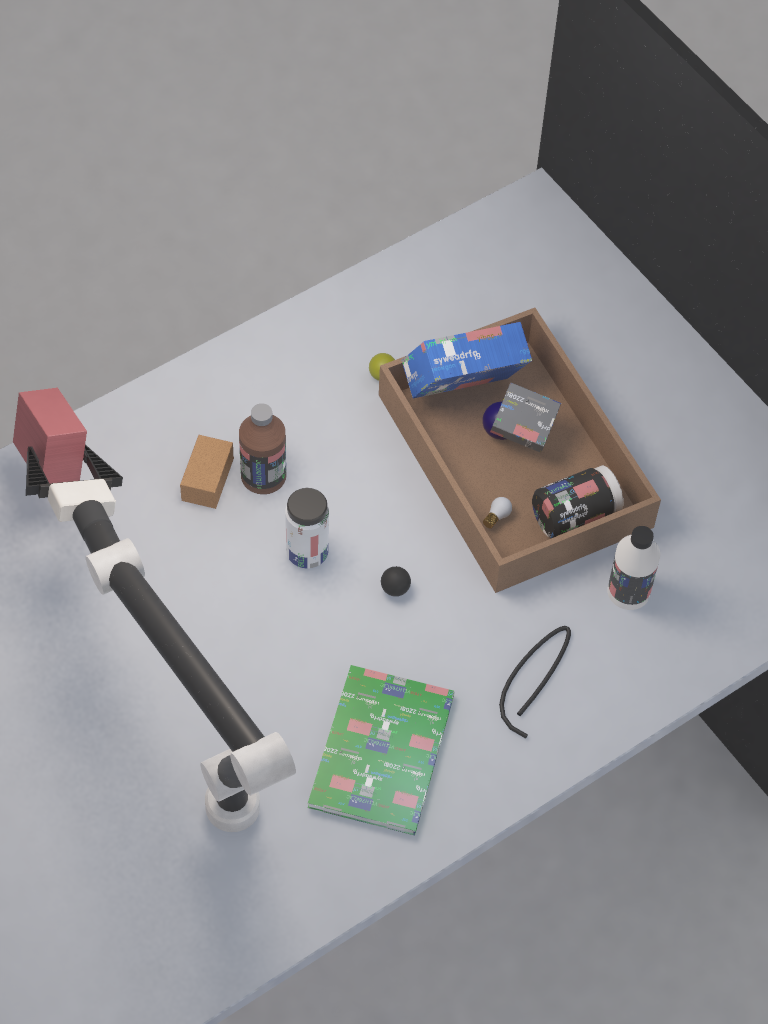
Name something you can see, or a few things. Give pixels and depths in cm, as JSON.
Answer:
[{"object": "bulb", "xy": [498, 511], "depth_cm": 309.7}, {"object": "box", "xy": [50, 433], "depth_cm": 294.4}]

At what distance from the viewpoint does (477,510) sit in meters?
3.127

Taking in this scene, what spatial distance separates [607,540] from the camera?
3086mm

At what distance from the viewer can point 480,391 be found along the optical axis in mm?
3241

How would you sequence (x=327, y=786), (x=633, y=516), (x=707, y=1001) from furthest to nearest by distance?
1. (x=707, y=1001)
2. (x=633, y=516)
3. (x=327, y=786)

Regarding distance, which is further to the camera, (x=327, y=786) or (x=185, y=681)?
(x=327, y=786)

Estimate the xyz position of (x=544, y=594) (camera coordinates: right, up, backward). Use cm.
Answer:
(22.8, -11.7, -305.8)

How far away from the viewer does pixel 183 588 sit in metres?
3.045

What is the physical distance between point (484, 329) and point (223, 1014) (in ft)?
3.444

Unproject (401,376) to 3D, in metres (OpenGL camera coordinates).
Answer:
(0.026, 0.202, -3.205)

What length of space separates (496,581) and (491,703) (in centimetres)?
18.0

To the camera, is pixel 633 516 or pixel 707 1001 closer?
pixel 633 516

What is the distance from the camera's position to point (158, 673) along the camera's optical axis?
297.1cm

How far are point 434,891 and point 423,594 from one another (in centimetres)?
92.8

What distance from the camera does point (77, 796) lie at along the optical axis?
2.869m

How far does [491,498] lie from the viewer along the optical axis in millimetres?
3139

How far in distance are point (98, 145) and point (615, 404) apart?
1873 mm

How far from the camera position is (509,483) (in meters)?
3.154
